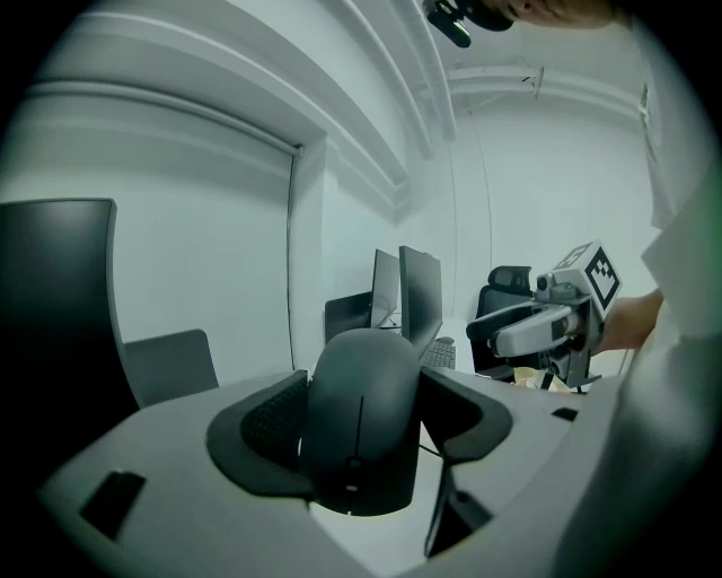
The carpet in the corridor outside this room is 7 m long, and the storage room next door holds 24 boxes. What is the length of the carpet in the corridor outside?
7 m
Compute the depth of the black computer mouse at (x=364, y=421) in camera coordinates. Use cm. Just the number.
8.2
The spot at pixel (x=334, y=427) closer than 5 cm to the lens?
no
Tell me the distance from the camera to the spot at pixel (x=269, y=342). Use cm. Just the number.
72.2
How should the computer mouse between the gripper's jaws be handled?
It should be held by its sides with gentle, even pressure, so that its casing and buttons are not damaged.
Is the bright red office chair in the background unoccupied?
The office chair in the background is black, not bright red.
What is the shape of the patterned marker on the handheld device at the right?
The patterned marker is square.
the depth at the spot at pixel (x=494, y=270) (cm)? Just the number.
105.8
